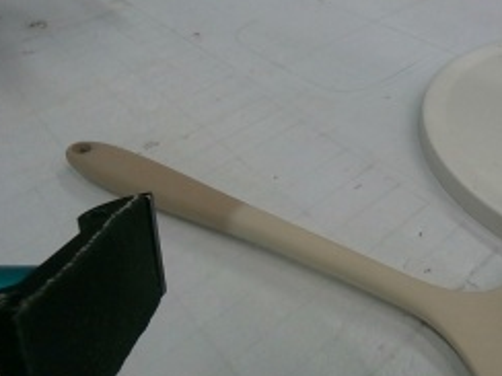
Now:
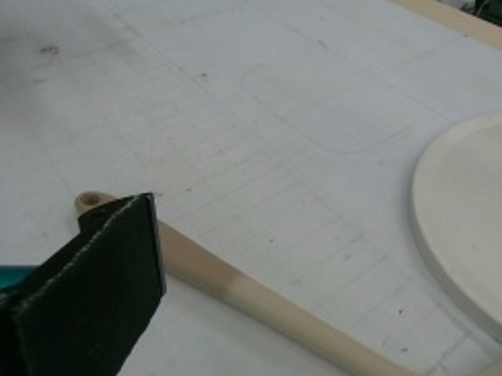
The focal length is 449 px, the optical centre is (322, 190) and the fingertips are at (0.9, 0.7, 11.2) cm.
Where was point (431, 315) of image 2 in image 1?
[453, 235]
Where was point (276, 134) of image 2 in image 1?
[275, 80]
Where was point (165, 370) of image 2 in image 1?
[168, 308]
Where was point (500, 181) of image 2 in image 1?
out of view
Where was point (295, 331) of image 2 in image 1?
[307, 258]
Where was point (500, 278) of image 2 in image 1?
out of view
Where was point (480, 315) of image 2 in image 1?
out of view
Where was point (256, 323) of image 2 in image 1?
[266, 257]
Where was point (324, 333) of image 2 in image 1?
[339, 257]
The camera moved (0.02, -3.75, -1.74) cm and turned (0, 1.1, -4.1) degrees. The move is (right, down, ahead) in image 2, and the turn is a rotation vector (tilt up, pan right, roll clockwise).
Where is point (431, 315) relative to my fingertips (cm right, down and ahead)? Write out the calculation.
Match in image 1: (453, 235)
Lens distortion: small
Corrected for the turn = (453, 235) rotated by (0, -1.1, 4.1) degrees = (440, 244)
Parallax in y = 244 - 315 = -71 px
Pixels from centre = 244 - 190 = 54 px
Depth = (focal length × move down - pixels from centre × move ahead) / parallax = (449 × (-3.75) - 54 × (-1.74)) / (-71) = (-1683.75 - (-93.96)) / (-71) = -1589.79 / (-71) = 22.4 cm
Right of the camera = (x - centre x) × depth / focal length = (431 - 322) × 22.4 / 449 = 5.4 cm
Down from the camera = (y - centre y) × depth / focal length = (315 - 190) × 22.4 / 449 = 6.2 cm
Offset = (right, down, depth) - fingertips = (5.4, 6.2, 22.4) - (0.9, 0.7, 11.2) = (4.5, 5.5, 11.2) cm
Is that point where the fingertips would close? no
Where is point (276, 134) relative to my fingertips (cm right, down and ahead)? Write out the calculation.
Match in image 1: (275, 80)
Lens distortion: small
Corrected for the turn = (275, 80) rotated by (0, -1.1, 4.1) degrees = (274, 76)
Parallax in y = 76 - 134 = -58 px
Pixels from centre = 76 - 190 = -114 px
Depth = (focal length × move down - pixels from centre × move ahead) / parallax = (449 × (-3.75) - (-114) × (-1.74)) / (-58) = (-1683.75 - 198.36) / (-58) = -1882.11 / (-58) = 32.5 cm
Right of the camera = (x - centre x) × depth / focal length = (276 - 322) × 32.5 / 449 = -3.3 cm
Down from the camera = (y - centre y) × depth / focal length = (134 - 190) × 32.5 / 449 = -4.1 cm
Offset = (right, down, depth) - fingertips = (-3.3, -4.1, 32.5) - (0.9, 0.7, 11.2) = (-4.2, -4.8, 21.3) cm
Is that point where the fingertips would close? no
